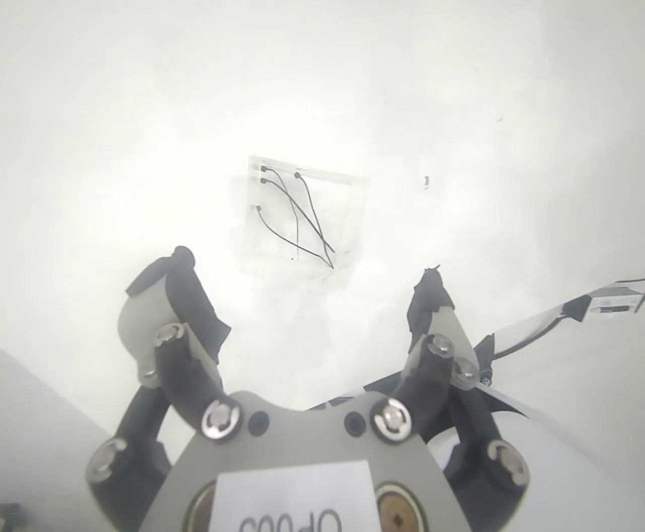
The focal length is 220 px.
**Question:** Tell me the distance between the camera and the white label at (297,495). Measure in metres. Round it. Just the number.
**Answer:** 0.05

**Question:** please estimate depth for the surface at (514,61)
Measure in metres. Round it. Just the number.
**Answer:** 0.19

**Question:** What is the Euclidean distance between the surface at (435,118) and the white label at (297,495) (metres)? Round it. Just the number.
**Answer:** 0.26

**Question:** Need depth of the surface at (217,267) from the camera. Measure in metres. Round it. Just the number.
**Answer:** 0.23

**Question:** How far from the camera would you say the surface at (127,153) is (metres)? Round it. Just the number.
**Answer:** 0.19

